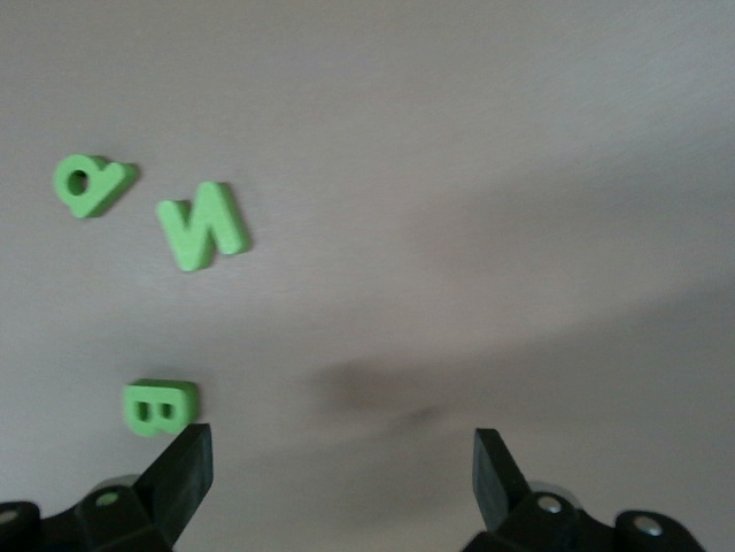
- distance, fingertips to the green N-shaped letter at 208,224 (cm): 10.6
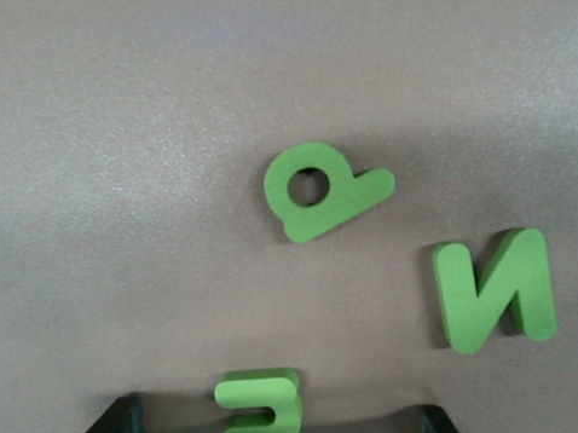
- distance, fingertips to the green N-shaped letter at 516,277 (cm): 9.3
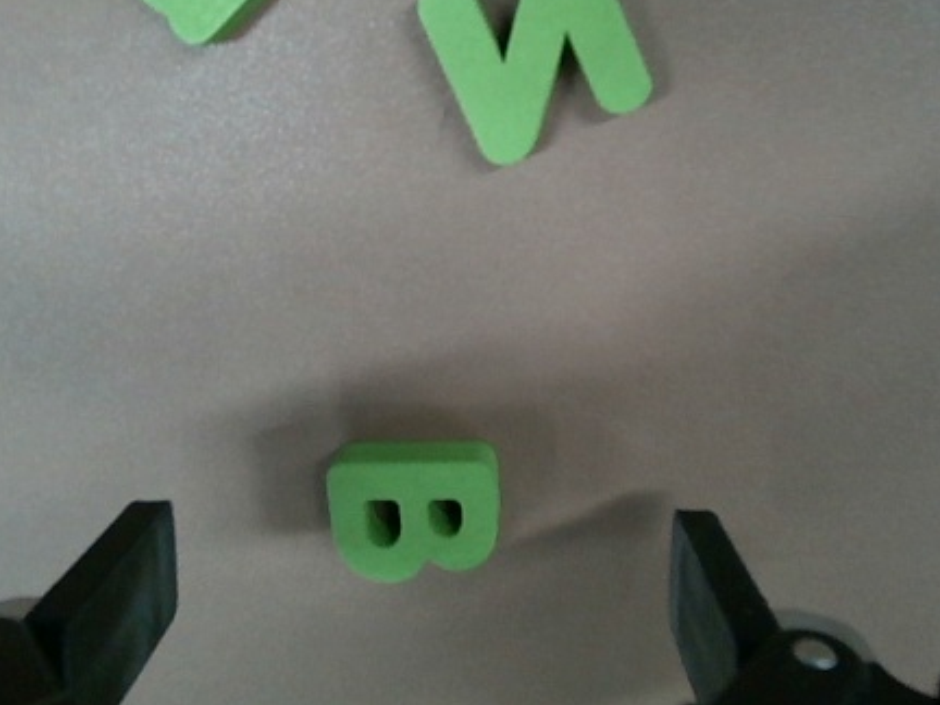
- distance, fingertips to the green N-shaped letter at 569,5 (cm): 10.6
